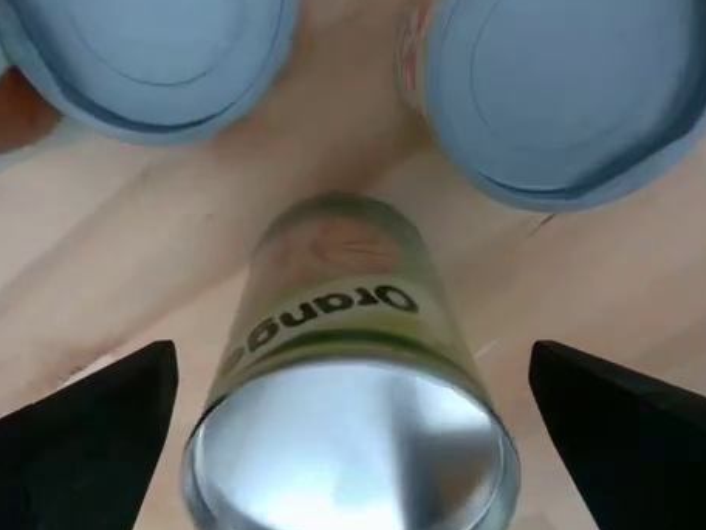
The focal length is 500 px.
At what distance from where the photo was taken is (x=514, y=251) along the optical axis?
18.2 cm

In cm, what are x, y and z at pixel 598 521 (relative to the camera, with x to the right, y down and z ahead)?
(4.3, 4.5, 9.1)

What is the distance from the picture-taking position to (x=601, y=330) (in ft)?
0.65

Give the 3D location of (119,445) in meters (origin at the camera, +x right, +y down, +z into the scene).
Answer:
(-0.037, 0.029, 0.077)

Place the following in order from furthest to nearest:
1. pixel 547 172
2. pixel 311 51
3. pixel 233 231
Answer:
pixel 233 231, pixel 311 51, pixel 547 172

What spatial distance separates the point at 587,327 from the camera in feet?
0.65

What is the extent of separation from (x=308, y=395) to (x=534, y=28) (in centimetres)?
8.5

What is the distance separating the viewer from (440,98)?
108 mm

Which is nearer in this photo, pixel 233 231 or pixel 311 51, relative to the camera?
pixel 311 51

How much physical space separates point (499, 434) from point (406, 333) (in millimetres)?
25

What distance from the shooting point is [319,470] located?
96mm

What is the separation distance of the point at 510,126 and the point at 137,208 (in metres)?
0.12

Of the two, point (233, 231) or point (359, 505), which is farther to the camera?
point (233, 231)

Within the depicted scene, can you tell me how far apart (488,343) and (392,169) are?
0.259 feet

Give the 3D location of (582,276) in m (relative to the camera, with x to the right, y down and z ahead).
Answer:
(0.083, 0.004, 0.188)

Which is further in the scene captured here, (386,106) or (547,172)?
(386,106)

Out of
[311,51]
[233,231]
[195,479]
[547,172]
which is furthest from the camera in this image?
[233,231]

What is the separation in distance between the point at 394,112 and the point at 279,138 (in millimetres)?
37

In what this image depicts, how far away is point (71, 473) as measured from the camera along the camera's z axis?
0.06m

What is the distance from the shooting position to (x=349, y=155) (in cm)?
16.4

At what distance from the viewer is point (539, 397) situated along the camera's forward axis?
10.9 centimetres

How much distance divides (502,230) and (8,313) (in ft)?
0.60

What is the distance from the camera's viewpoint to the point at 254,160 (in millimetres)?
162
